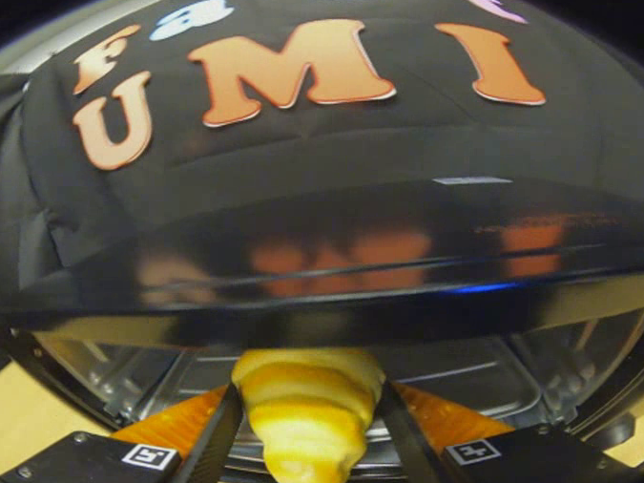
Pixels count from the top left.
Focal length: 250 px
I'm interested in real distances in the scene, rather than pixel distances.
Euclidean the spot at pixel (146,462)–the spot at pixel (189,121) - 593 millimeters
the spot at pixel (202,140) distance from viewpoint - 478 millimeters
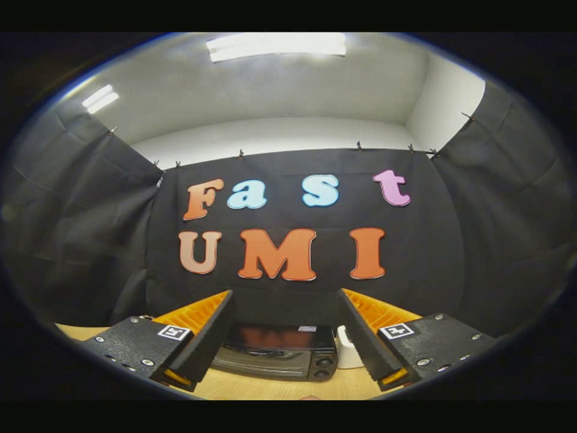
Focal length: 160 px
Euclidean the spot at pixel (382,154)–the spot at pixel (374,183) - 238 millimeters
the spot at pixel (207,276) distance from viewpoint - 701 millimeters
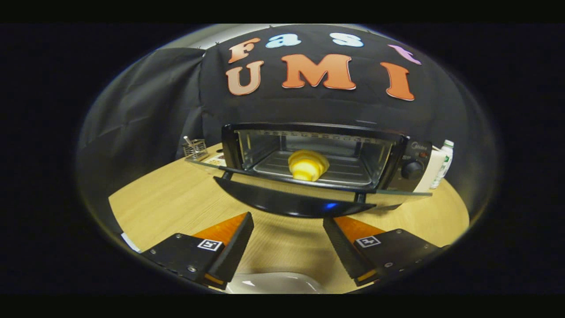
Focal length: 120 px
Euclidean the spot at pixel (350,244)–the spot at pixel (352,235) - 13 millimeters
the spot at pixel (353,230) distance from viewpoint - 86 millimeters
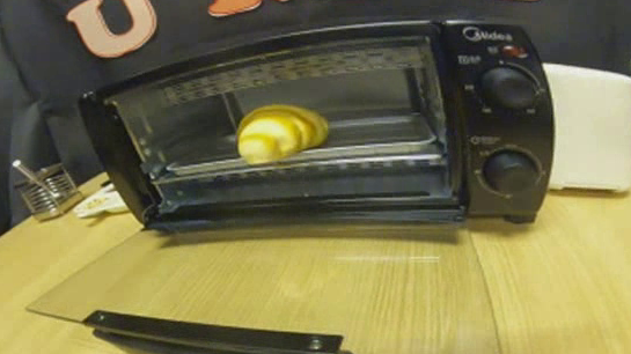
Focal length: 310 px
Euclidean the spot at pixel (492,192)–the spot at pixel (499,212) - 25 millimeters
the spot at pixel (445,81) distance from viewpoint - 189 millimeters
